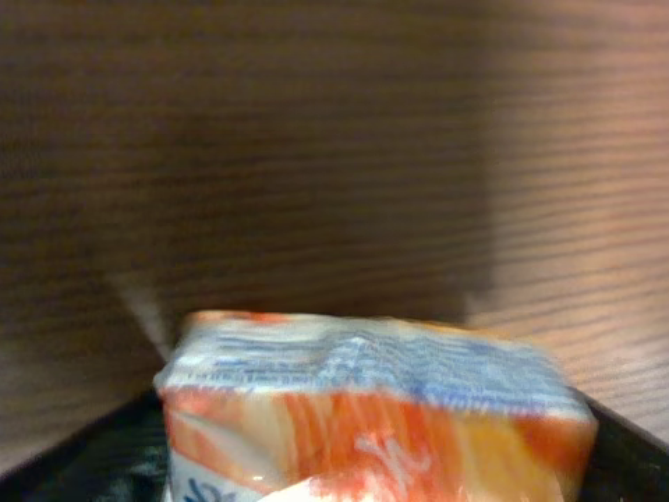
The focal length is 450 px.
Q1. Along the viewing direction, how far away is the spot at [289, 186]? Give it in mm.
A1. approx. 91mm

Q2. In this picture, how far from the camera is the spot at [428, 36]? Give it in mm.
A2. approx. 91mm

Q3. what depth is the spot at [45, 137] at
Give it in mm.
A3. approx. 78mm

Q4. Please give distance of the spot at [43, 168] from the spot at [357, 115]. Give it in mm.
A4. approx. 57mm

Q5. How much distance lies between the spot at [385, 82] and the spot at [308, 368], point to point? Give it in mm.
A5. approx. 57mm

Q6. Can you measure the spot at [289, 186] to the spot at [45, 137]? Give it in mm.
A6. approx. 42mm

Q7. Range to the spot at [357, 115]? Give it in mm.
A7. approx. 91mm

